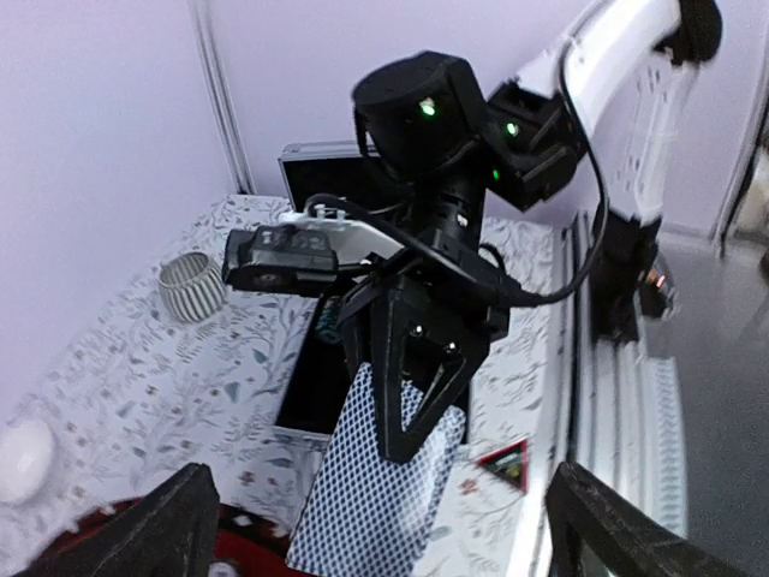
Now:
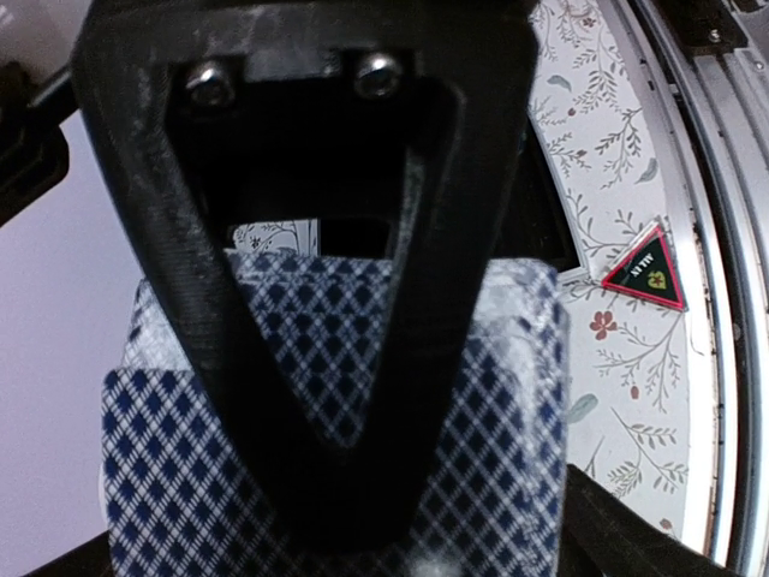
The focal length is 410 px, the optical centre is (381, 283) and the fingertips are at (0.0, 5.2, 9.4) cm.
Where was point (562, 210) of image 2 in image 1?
[468, 410]
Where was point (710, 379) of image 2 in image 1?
[533, 543]
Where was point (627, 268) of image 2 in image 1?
[497, 458]
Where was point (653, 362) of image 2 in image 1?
[494, 518]
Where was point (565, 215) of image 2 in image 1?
[469, 414]
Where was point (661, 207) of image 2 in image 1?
[533, 428]
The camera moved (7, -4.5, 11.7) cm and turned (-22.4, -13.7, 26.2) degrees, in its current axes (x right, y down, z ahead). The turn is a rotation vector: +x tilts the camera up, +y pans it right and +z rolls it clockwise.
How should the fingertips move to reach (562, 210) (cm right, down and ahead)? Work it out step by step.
Same point in image 1: (468, 410)
Lens distortion: too large to triangulate
Depth by eye ≈ 24.6 cm
Right of the camera ≈ 11.8 cm
Down from the camera ≈ -4.7 cm
Offset = (right, down, depth) - fingertips = (11.8, -4.7, 24.6) - (0.0, 5.2, 9.4) = (11.8, -9.9, 15.2) cm
Between the fingers? no
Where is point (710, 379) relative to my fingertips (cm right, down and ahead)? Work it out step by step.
Same point in image 1: (533, 543)
Lens distortion: too large to triangulate
Depth by eye ≈ 20.2 cm
Right of the camera ≈ 21.4 cm
Down from the camera ≈ 6.2 cm
Offset = (right, down, depth) - fingertips = (21.4, 6.2, 20.2) - (0.0, 5.2, 9.4) = (21.4, 1.0, 10.8) cm
Between the fingers? no
